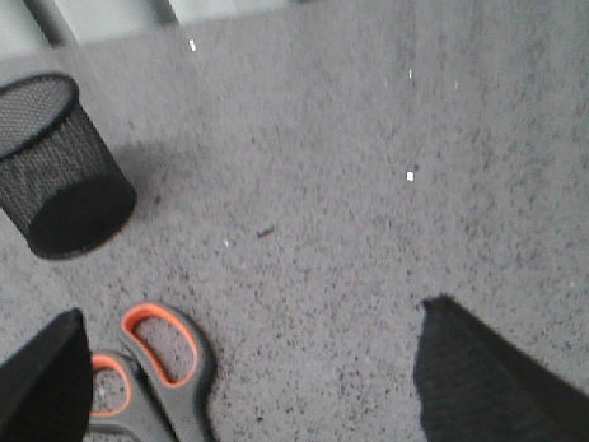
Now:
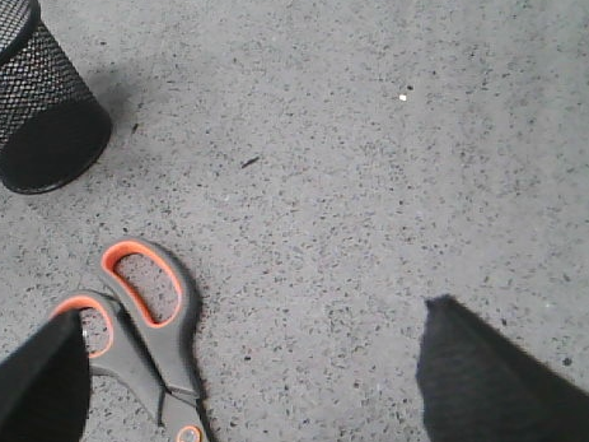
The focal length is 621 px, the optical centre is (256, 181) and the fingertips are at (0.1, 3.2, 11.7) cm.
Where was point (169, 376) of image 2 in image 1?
[184, 434]
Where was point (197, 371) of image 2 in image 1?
[211, 431]
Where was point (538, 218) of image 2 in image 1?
[539, 288]
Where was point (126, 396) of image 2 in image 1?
out of view
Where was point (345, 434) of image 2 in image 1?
out of view
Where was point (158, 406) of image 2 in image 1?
out of view
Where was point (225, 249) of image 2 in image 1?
[240, 313]
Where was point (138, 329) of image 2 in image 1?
[154, 388]
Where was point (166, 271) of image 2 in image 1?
[182, 334]
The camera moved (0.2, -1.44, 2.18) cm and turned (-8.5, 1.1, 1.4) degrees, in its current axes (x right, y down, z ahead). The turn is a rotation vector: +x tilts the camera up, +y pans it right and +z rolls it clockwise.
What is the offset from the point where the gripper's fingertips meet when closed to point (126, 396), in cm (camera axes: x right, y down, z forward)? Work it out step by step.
Match in image 1: out of view, so can't triangulate
Depth ≈ 29.4 cm
Right of the camera = (x - centre x) * depth / focal length = (126 - 256) * 29.4 / 621 = -6.2 cm
Down from the camera = (y - centre y) * depth / focal length = (396 - 181) * 29.4 / 621 = 10.2 cm
From the fingertips = (right, down, depth) - fingertips = (-6.2, 10.2, 29.4) - (0.1, 3.2, 11.7) = (-6.3, 7.0, 17.7) cm
Between the fingers? no
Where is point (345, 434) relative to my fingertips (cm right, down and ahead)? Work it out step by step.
Match in image 1: out of view, so can't triangulate
Depth ≈ 25.5 cm
Right of the camera = (x - centre x) * depth / focal length = (345 - 256) * 25.5 / 621 = 3.7 cm
Down from the camera = (y - centre y) * depth / focal length = (434 - 181) * 25.5 / 621 = 10.4 cm
From the fingertips = (right, down, depth) - fingertips = (3.7, 10.4, 25.5) - (0.1, 3.2, 11.7) = (3.6, 7.2, 13.8) cm
Between the fingers? no
